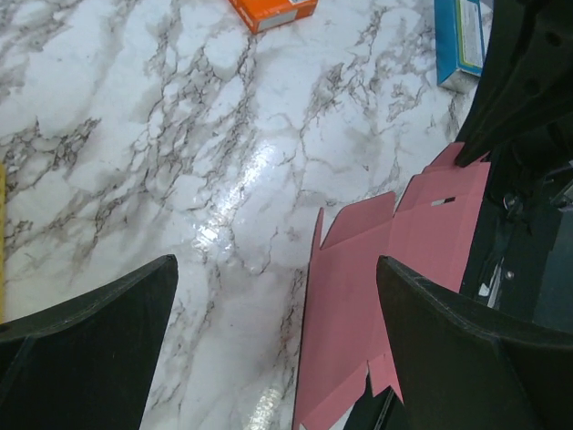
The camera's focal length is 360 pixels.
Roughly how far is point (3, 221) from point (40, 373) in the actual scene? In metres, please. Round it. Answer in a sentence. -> A straight line from point (3, 221) to point (40, 373) would be 0.32 m long.
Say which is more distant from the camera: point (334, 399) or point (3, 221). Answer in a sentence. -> Of point (334, 399) and point (3, 221), the one sitting further away is point (3, 221).
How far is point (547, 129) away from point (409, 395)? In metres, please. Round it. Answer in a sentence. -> A string stretched from point (547, 129) to point (409, 395) would measure 0.47 m.
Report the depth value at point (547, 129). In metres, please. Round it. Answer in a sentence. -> Looking through the camera, point (547, 129) is about 0.44 m away.
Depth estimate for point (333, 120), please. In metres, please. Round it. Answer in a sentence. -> The camera sees point (333, 120) at a depth of 0.44 m.
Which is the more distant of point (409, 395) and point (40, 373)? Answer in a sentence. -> In this photo, of point (409, 395) and point (40, 373), the more distant one is point (409, 395).
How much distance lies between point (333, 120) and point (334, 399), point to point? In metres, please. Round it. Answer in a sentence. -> Between point (333, 120) and point (334, 399), the distance is 0.32 m.
